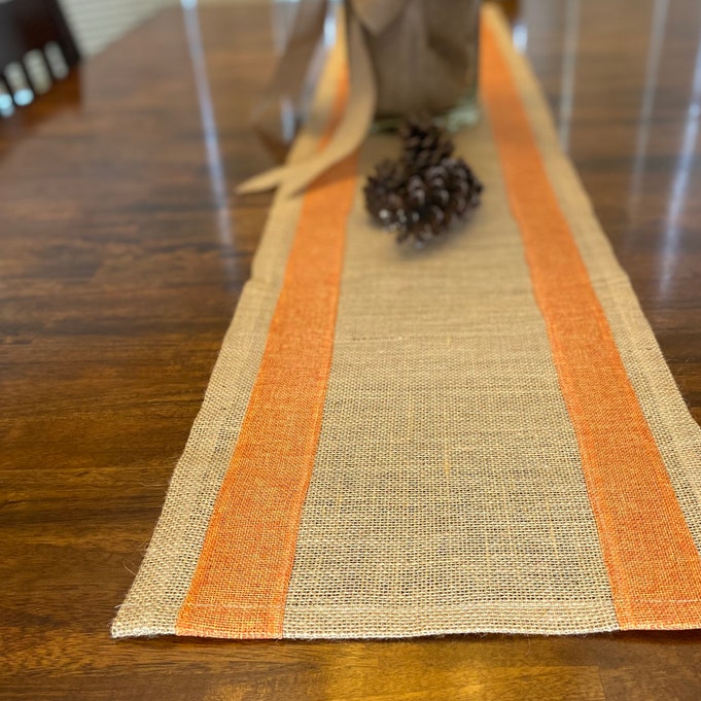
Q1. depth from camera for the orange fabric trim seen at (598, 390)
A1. Depth: 82.7 cm.

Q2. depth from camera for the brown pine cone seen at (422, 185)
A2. Depth: 98.8 cm.

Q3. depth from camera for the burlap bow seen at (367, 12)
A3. Depth: 107.1 cm.

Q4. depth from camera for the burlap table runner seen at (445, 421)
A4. Depth: 79.8 cm.

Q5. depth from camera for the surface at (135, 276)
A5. Depth: 99.4 cm.

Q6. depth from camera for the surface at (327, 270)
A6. Depth: 97.8 cm.

